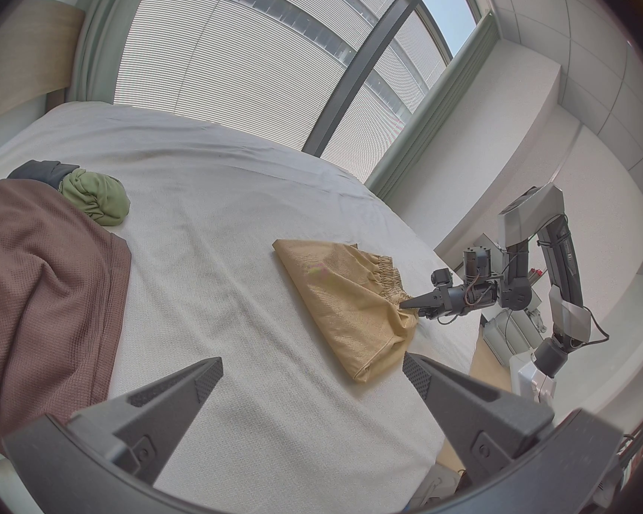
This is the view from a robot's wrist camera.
additional distance the point at (178, 208) beyond the point at (270, 381) (cm) = 9.9
the point at (440, 240) depth estimate (cm) = 180.0
the point at (263, 438) depth (from camera) (cm) = 13.0
depth at the point at (364, 151) (cm) = 163.6
depth at the point at (339, 420) (cm) = 17.7
the point at (397, 209) camera range (cm) = 205.5
